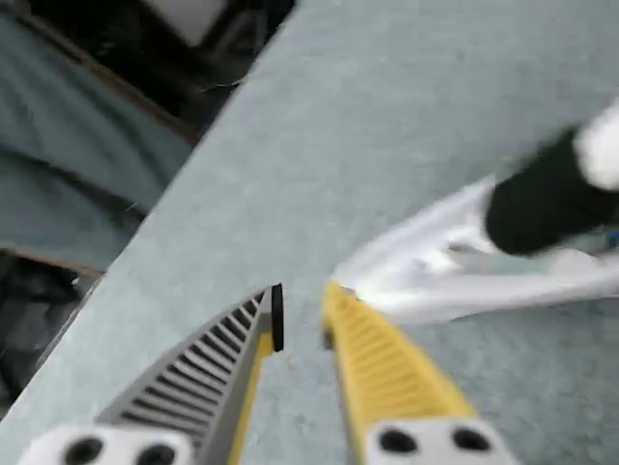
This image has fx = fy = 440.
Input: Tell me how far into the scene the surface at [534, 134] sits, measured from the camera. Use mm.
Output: About 347 mm.
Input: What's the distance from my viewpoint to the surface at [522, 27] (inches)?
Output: About 15.0 in.
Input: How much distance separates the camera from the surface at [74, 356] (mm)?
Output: About 524 mm.
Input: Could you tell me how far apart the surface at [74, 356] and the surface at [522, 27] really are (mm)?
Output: About 580 mm.
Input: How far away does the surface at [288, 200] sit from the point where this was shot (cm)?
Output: About 44.5 cm.
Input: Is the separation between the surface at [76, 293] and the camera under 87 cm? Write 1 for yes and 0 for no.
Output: 0
